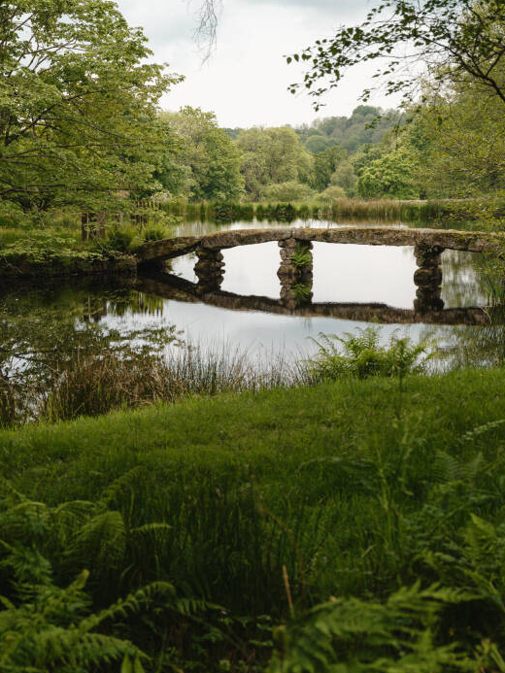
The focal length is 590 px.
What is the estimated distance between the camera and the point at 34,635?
180 cm

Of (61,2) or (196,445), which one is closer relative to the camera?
(196,445)

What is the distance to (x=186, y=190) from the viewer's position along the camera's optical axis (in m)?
46.5

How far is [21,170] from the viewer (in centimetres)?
1661

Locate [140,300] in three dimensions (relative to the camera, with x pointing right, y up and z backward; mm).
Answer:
(-3477, 1131, -18115)

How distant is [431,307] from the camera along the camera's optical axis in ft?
57.0

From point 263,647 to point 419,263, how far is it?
61.2 ft

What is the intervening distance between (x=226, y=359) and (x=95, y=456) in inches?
283

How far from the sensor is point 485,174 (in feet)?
43.1

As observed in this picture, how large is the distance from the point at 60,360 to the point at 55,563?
9086mm

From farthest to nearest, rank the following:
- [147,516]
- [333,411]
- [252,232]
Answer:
[252,232]
[333,411]
[147,516]

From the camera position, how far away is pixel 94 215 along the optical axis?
23.1 metres

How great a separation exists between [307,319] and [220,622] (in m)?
14.3

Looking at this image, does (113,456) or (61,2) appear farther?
(61,2)

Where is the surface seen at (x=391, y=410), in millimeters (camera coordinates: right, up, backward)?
(1150, -602, -4913)

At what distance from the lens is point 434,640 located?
6.70 ft

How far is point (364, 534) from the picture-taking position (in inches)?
107

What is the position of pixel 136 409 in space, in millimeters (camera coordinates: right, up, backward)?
(-1390, -861, -7078)

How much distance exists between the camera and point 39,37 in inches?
652

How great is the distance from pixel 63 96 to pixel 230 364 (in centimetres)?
1094

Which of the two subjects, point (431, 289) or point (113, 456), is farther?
point (431, 289)

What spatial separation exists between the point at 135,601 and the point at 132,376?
7.55 metres

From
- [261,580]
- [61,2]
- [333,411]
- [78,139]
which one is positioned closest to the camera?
[261,580]
